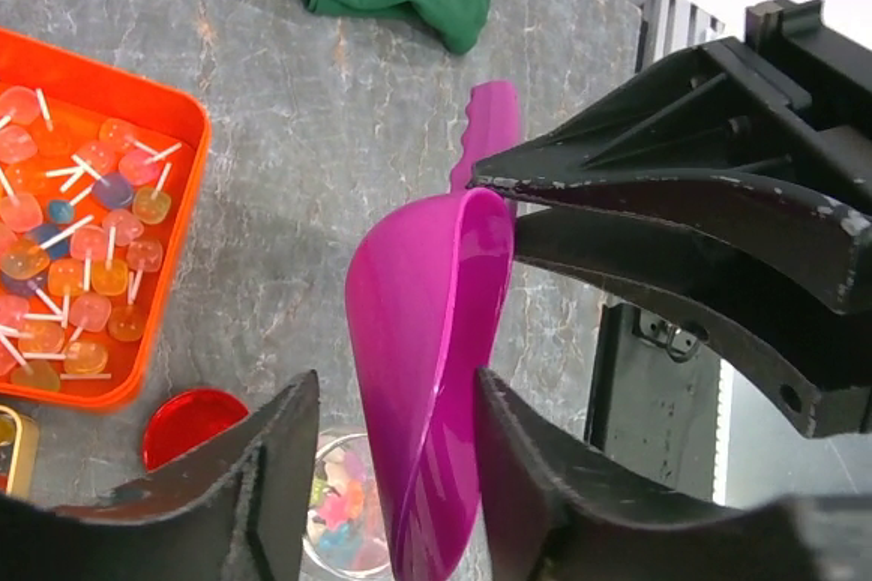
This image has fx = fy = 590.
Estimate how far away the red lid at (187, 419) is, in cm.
32.4
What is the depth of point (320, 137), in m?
0.433
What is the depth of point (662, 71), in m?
0.182
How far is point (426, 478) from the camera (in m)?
0.151
